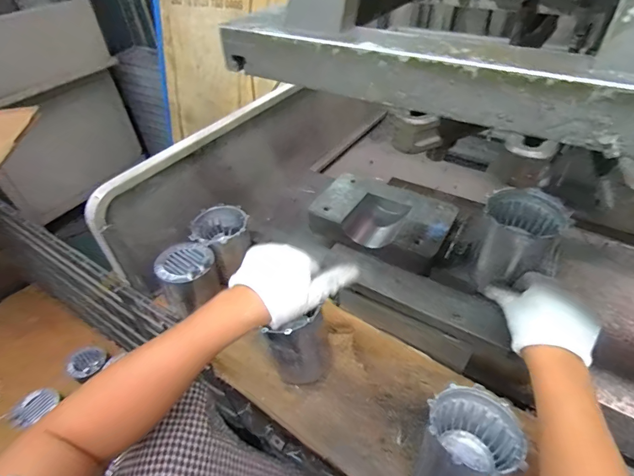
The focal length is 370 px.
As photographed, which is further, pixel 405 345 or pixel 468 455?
pixel 405 345

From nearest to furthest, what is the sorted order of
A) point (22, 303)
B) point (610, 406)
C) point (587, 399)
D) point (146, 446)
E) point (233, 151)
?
point (587, 399)
point (146, 446)
point (610, 406)
point (233, 151)
point (22, 303)

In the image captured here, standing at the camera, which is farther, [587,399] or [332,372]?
[332,372]

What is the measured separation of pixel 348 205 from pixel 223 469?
1.344ft

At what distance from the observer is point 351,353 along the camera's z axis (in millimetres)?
565

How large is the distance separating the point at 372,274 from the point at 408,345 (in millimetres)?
126

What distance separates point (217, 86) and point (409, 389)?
179.4cm

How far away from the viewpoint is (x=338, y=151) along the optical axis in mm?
1059

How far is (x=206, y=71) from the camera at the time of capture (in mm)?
1754

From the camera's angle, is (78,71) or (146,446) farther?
(78,71)

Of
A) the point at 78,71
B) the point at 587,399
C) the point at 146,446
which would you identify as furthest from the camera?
the point at 78,71

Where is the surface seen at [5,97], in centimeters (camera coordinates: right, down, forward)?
(-130.7, -58.9, 153.6)

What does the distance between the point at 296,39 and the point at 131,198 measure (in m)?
0.380

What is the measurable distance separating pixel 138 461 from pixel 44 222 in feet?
6.492

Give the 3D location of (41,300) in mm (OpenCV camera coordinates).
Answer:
(-856, 194, 1136)

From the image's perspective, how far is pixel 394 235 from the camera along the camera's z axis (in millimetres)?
555

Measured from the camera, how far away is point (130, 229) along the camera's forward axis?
0.572 m

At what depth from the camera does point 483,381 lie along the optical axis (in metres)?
0.544

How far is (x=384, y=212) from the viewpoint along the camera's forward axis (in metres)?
0.612

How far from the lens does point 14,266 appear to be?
139.2 centimetres

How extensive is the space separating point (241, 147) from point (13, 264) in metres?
1.227

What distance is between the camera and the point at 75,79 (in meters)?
1.691

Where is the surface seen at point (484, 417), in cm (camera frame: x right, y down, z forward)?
(19.1, 20.4, 41.7)
